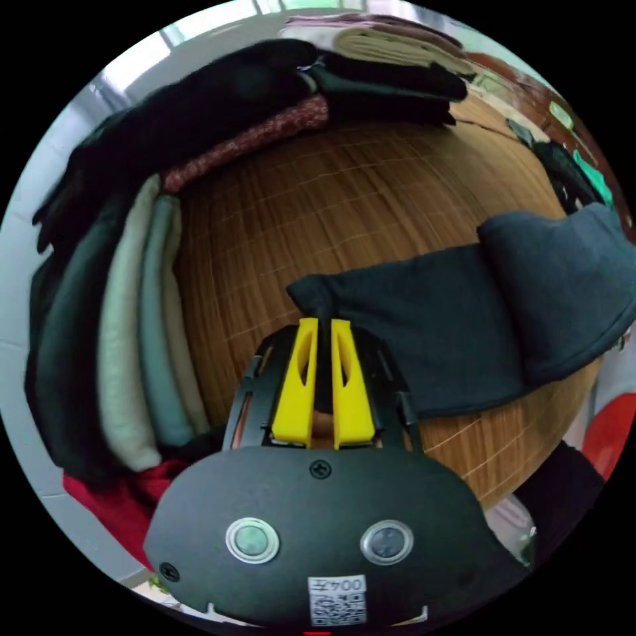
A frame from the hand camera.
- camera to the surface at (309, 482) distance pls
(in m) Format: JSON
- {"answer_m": 0.042}
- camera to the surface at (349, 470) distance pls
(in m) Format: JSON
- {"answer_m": 0.045}
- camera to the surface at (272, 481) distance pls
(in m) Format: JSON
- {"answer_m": 0.042}
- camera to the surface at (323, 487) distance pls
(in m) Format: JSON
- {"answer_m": 0.041}
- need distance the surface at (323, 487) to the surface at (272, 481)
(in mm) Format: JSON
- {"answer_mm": 15}
